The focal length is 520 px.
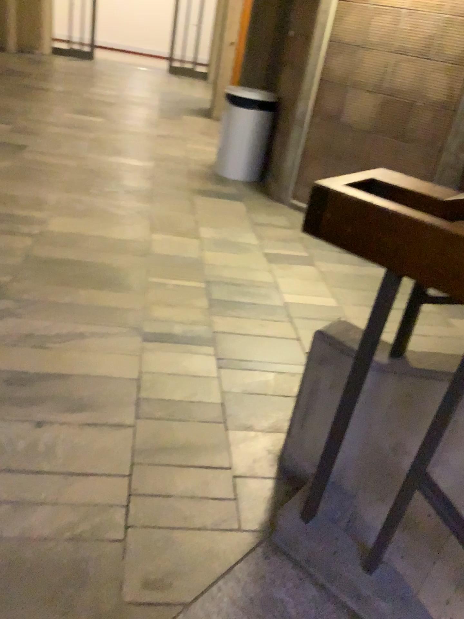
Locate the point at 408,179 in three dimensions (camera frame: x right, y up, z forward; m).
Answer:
(0.40, 0.28, 1.18)

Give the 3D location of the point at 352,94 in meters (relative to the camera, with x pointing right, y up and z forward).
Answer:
(0.84, 1.44, 3.59)

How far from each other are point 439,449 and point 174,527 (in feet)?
2.32

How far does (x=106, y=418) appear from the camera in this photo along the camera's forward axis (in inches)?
66.7

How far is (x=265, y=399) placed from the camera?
6.34 ft

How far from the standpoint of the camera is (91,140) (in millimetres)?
4895

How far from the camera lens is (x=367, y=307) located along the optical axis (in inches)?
109

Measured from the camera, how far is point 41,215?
3133 millimetres

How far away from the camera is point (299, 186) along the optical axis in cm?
404

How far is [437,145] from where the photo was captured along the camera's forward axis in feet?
10.8

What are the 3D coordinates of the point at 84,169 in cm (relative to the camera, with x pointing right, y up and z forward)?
(-116, 105, 409)

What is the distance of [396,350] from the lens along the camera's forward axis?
53.1 inches

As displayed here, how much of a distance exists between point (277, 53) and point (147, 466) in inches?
168

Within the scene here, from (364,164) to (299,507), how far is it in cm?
285

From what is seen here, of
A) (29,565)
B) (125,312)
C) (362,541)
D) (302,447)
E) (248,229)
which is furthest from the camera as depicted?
(248,229)

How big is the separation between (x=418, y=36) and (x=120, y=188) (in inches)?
87.6

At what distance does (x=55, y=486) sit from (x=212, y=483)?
1.45ft

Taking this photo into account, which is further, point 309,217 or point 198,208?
point 198,208

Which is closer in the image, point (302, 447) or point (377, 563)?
point (377, 563)

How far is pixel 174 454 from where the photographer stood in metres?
1.61

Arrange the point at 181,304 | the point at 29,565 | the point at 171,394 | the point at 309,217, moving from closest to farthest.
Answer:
the point at 309,217 < the point at 29,565 < the point at 171,394 < the point at 181,304

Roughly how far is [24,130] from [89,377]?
12.5 ft

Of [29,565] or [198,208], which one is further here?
[198,208]
